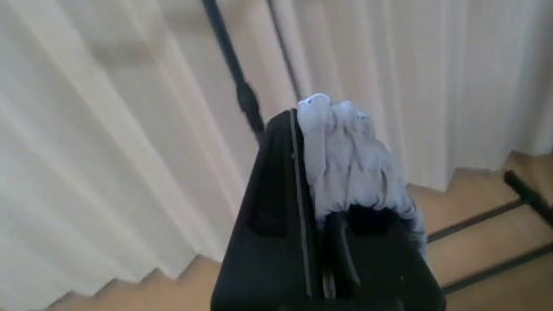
Q1. Work out how far pixel (108, 120) is from the camera's viewpoint.
[A] 0.6 m
[B] 1.4 m
[C] 0.9 m
A1. C

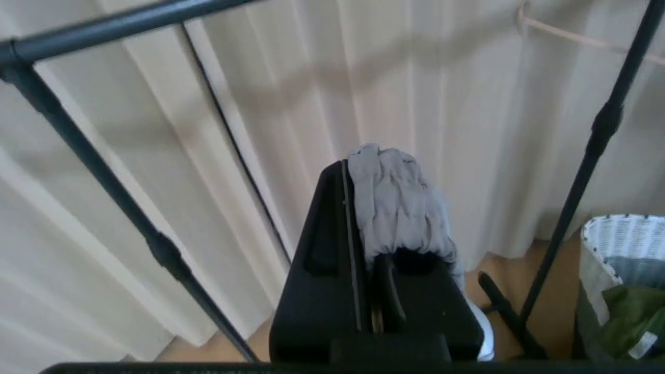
Q2. Work out how far pixel (365, 64) is from the camera's viewpoint.
[A] 0.7 m
[B] 0.3 m
[C] 0.4 m
A2. A

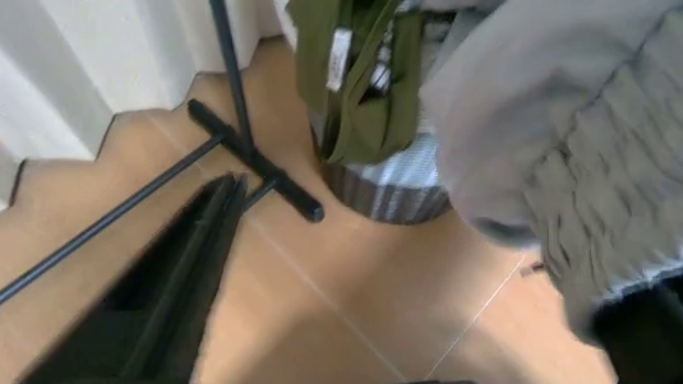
Q3. Work out how far pixel (312, 327) is from the camera's viewpoint.
[A] 0.7 m
[B] 2.5 m
[C] 1.4 m
A3. A

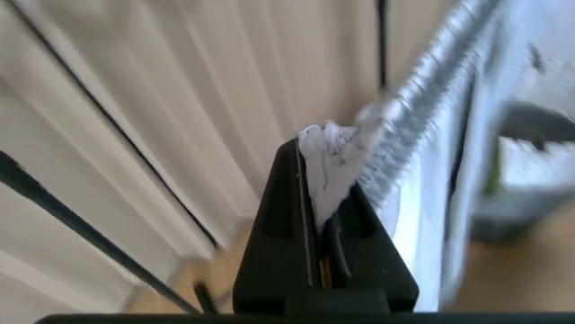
Q4. Work out how far pixel (199, 222) is from the camera's viewpoint.
[A] 2.1 m
[B] 0.5 m
[C] 0.2 m
[D] 1.0 m
A4. D

